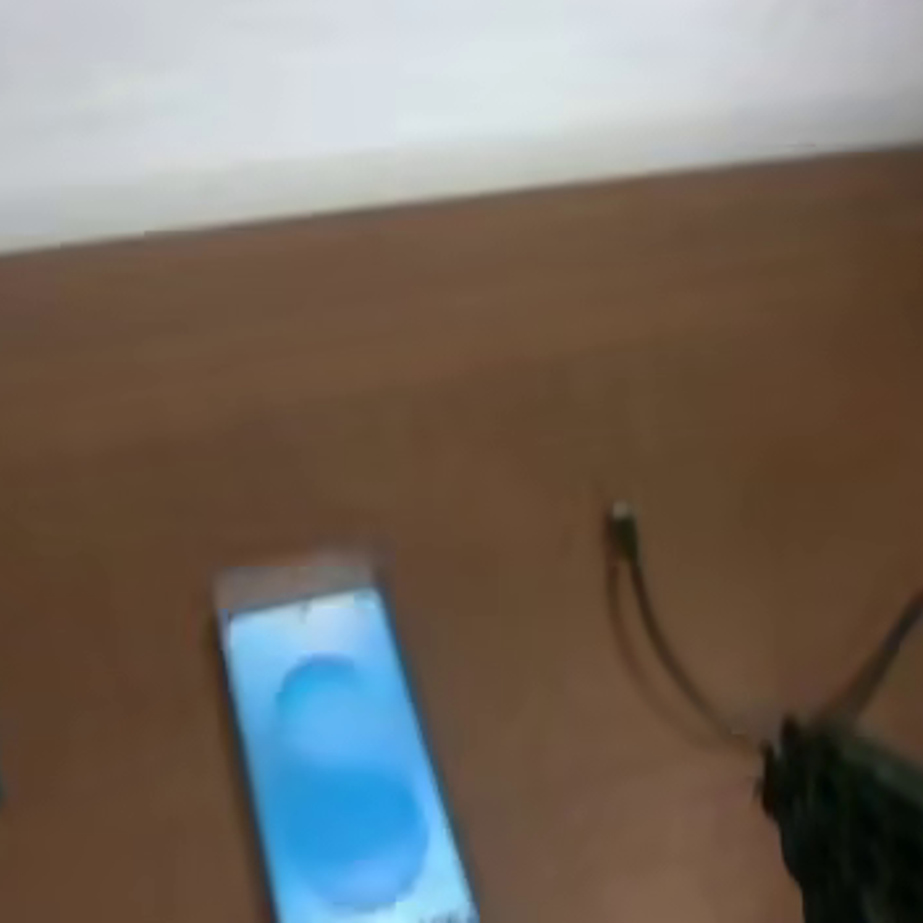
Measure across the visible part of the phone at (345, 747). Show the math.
Real size ~ 7.3 cm
Edges: (248, 767), (420, 732)
Size in the image = sqrt((420 - 248)**2 + (767 - 732)**2) = 176 px
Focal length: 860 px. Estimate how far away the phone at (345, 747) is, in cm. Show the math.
Depth = focal length * real size / size in the image = 860 * 7.3 / 176 = 35.7 cm
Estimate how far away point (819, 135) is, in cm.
67.1
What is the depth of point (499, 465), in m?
0.454
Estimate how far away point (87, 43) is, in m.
0.426
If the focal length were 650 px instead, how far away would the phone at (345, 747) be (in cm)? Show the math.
Depth = focal length * real size / size in the image = 650 * 7.3 / 176 = 27.0 cm
